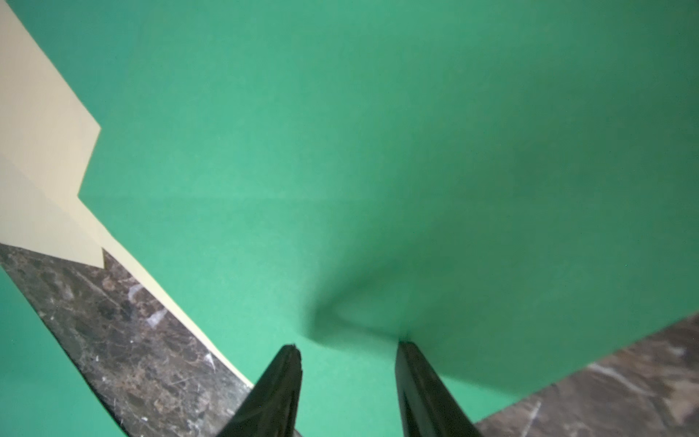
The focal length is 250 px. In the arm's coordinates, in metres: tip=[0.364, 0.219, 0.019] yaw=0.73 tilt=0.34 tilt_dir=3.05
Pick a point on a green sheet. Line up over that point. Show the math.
Green sheet: pixel (365, 175)
Going straight down, the gripper lands at: (352, 343)
Error right in the picture ≈ 0.004 m
Error up in the picture ≈ 0.065 m
Picture right, in the arm's axes = (cos(yaw), sin(yaw)) = (cos(0.73), sin(0.73)) = (0.745, 0.667)
Picture up, in the arm's axes = (-sin(yaw), cos(yaw)) = (-0.667, 0.745)
Move = error right × picture right + error up × picture up = 0.004 × (0.745, 0.667) + 0.065 × (-0.667, 0.745) = (-0.040, 0.051) m
Target = tip + move = (0.364, 0.219) + (-0.040, 0.051) = (0.324, 0.270) m
Distance to move = √((-0.040)² + 0.051²) = 0.065 m
Lined up before moving (within 0.02 m)? 0.065 ≥ 0.02, so no
